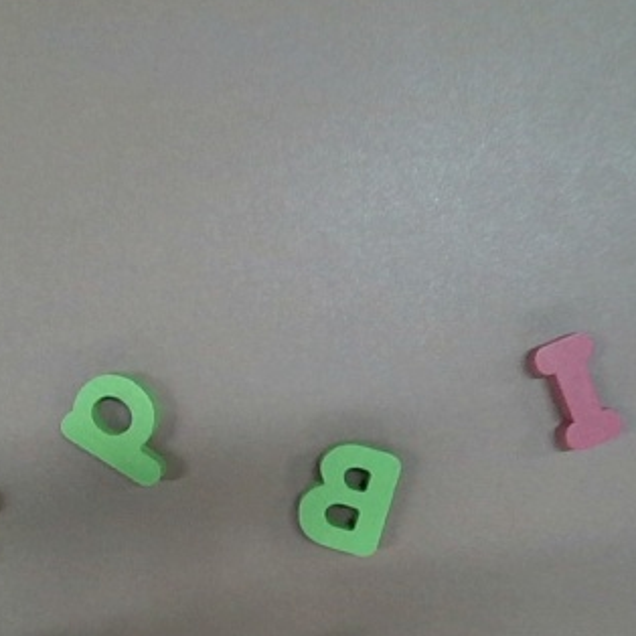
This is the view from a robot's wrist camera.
Q: How far should the jaws open to grab the small green letter @ (x=361, y=477)? A rough figure will do.
A: Approximately 23 millimetres
